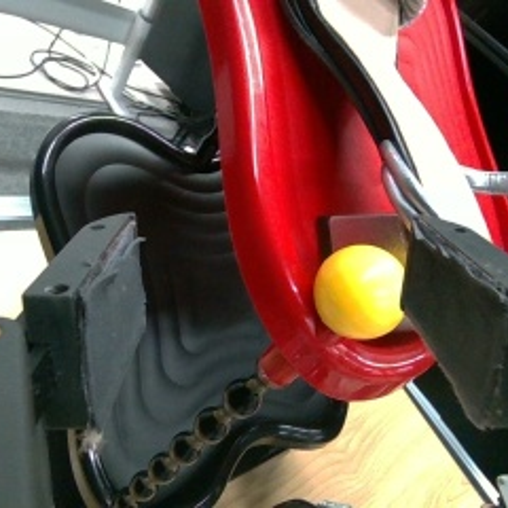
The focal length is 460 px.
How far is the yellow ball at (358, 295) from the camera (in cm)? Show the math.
Actual span ≈ 3.0 cm
Edges: (358, 246), (358, 337)
Apparent span = 337 - 246 = 91 px
Distance = focal length · actual span / apparent span = 460 · 3.0 / 91 = 15.2 cm
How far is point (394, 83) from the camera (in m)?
0.192
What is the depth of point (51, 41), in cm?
201.8
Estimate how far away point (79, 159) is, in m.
0.331
